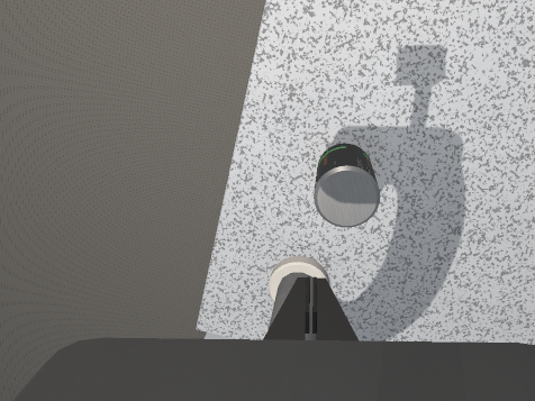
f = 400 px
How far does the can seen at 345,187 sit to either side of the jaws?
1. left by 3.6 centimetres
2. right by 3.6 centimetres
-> 2. right by 3.6 centimetres
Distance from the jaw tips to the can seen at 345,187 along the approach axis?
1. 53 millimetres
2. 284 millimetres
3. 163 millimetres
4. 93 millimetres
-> 2. 284 millimetres
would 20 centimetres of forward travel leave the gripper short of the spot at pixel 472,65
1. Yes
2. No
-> 1. Yes
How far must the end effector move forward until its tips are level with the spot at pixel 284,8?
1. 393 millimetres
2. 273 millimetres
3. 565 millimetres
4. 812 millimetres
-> 1. 393 millimetres
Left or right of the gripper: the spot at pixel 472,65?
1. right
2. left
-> 1. right
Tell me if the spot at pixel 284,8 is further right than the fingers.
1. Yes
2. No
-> 2. No
